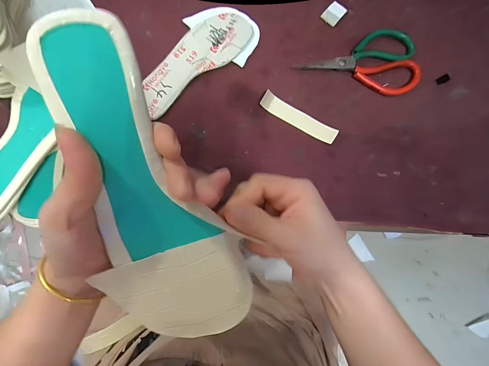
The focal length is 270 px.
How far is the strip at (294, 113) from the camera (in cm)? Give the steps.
Edge pixels: (262, 97), (335, 139)
Physical size ~ 12.5 cm
Size in the image = sqrt((335 - 262)**2 + (139 - 97)**2) = 84 px
Distance = focal length * physical size / size in the image = 270 * 12.5 / 84 = 40.2 cm
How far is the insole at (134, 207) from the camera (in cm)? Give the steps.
Edge pixels: (96, 9), (187, 338)
Physical size ~ 22.8 cm
Size in the image = sqrt((187 - 96)**2 + (338 - 9)**2) = 341 px
Distance = focal length * physical size / size in the image = 270 * 22.8 / 341 = 18.1 cm
